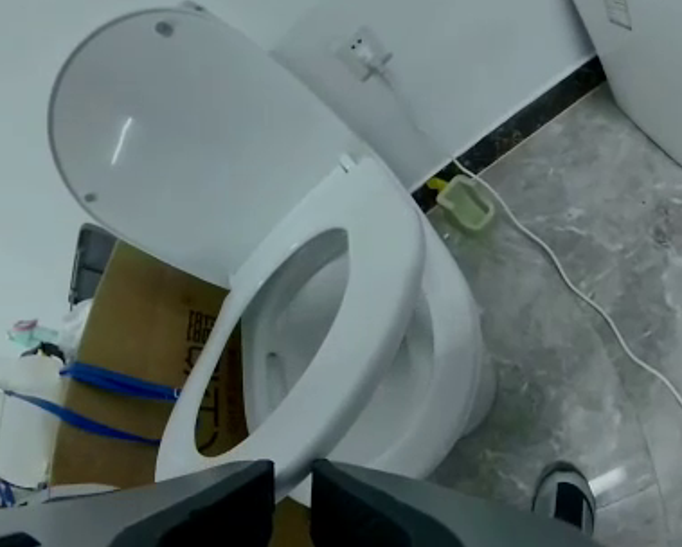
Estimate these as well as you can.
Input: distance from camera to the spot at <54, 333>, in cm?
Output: 55.6 centimeters
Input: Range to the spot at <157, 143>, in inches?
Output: 12.6 inches
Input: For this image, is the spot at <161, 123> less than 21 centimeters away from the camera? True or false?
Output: false
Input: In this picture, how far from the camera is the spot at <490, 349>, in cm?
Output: 56.9 centimeters
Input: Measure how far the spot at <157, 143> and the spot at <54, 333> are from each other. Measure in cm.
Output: 76.9 centimeters
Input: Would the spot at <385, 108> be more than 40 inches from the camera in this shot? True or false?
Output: false
